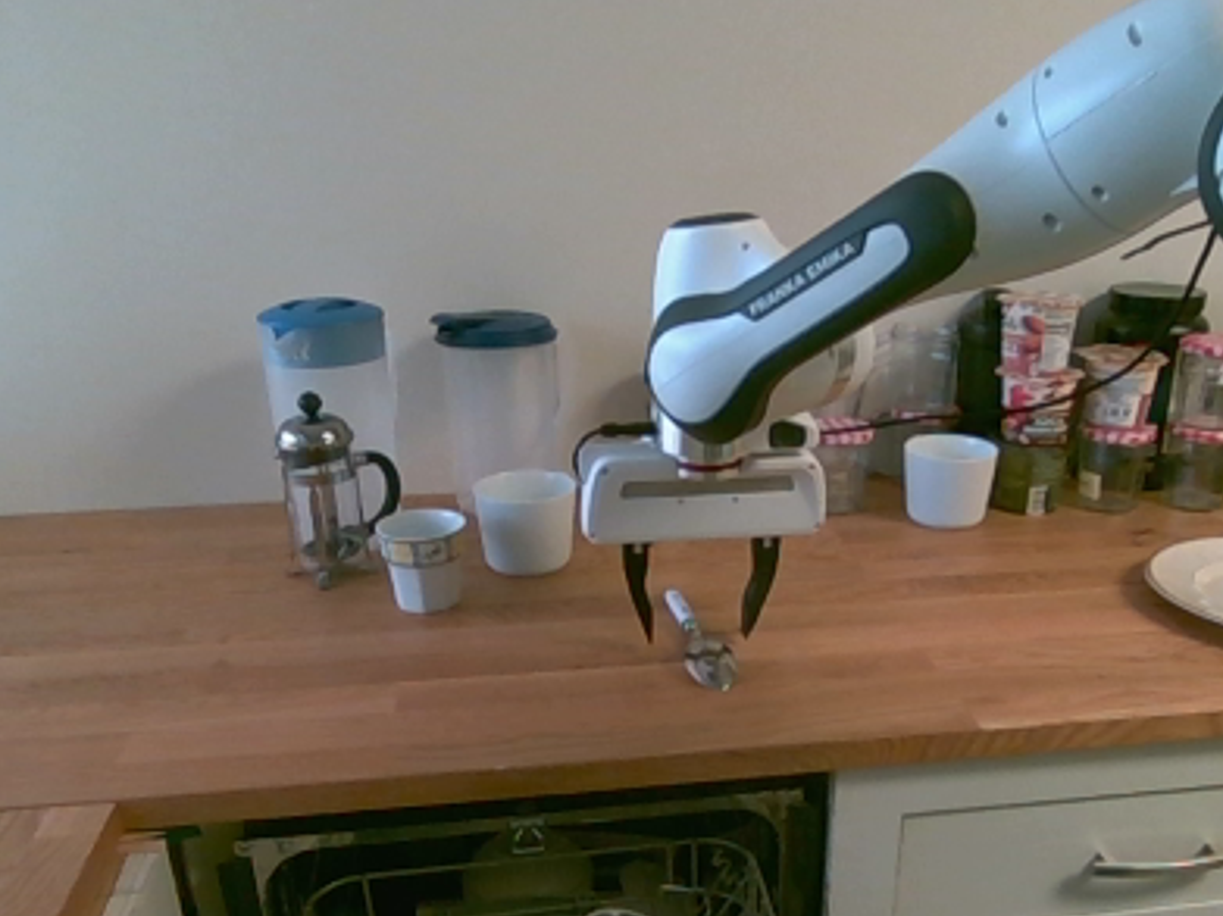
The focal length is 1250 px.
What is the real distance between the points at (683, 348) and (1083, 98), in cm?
27.9
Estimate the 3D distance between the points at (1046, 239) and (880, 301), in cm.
9.7
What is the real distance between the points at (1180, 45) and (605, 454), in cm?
50.1
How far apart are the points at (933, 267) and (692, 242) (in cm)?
24.1
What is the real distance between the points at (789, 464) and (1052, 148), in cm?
36.7
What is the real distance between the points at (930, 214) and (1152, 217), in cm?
12.0
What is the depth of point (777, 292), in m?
0.763
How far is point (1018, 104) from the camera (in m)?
0.685
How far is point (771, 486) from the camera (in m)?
1.012
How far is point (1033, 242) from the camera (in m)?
0.702
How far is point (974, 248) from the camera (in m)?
0.703
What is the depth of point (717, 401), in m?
0.810
